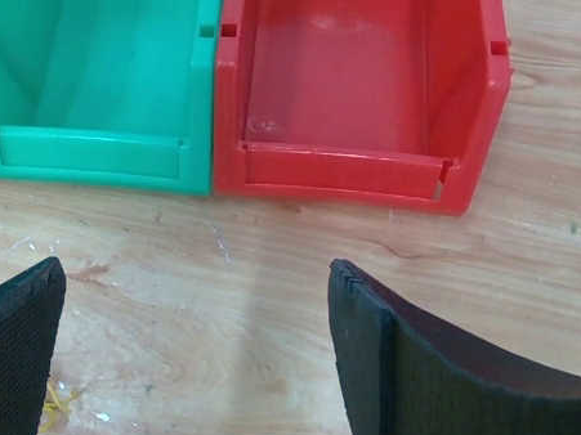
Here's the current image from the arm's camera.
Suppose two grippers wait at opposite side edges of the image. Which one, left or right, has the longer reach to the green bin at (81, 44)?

Right

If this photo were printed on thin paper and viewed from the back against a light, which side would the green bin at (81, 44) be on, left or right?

Right

